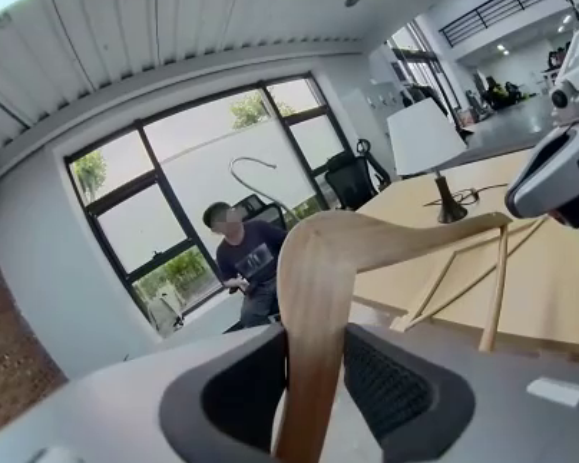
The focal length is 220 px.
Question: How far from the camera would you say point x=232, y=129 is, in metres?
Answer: Roughly 2.563 m

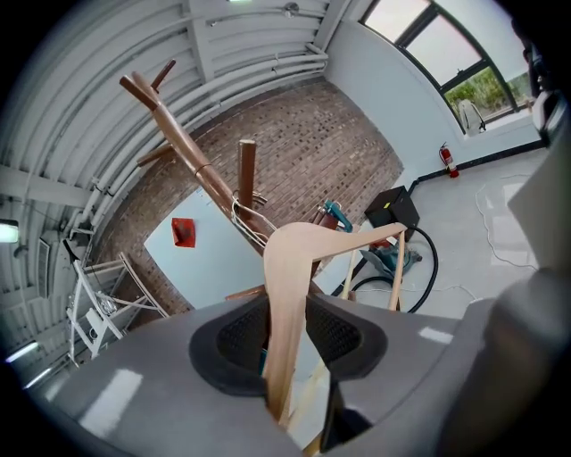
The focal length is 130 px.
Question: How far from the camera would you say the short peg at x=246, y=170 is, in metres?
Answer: Roughly 0.123 m

